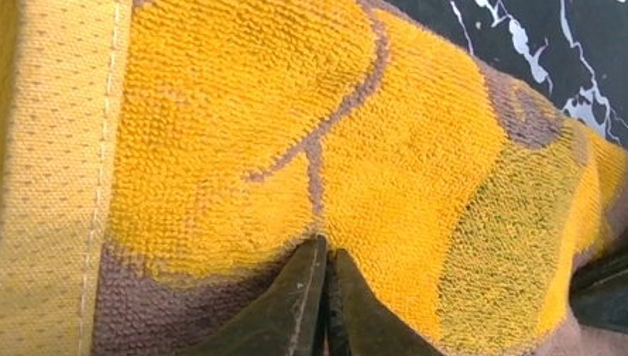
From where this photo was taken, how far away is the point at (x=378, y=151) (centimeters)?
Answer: 14.5 cm
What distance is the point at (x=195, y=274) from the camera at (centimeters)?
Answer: 12.2 cm
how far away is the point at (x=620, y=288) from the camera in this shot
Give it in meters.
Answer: 0.205 m
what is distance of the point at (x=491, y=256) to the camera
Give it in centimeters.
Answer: 17.3 cm
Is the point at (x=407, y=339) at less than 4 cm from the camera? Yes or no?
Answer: no
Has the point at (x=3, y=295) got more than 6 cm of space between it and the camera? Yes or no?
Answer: yes
